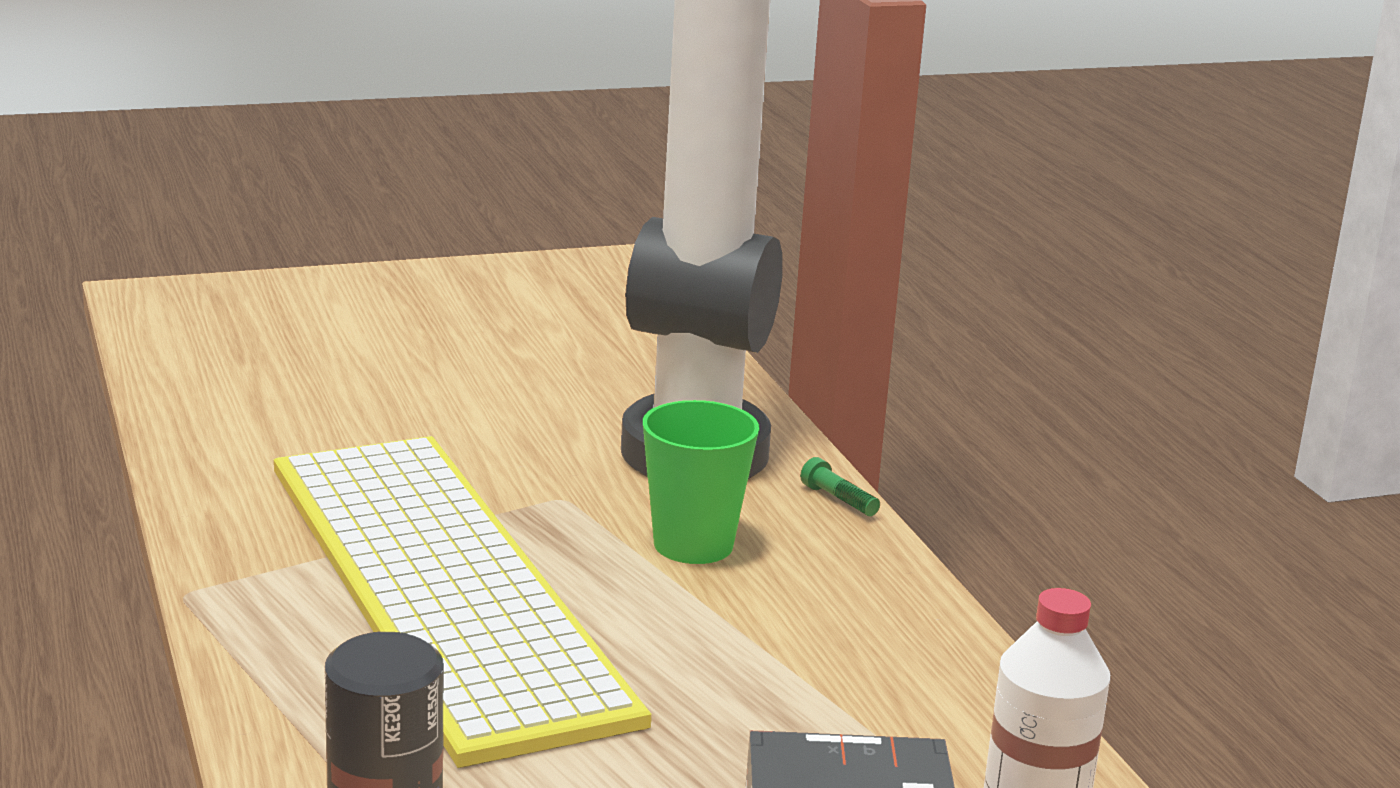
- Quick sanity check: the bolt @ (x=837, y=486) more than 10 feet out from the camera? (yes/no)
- No
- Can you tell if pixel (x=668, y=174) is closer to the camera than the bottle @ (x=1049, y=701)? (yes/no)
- No
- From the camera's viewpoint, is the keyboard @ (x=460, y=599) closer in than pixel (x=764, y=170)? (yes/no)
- Yes
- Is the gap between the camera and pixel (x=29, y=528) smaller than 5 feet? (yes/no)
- No
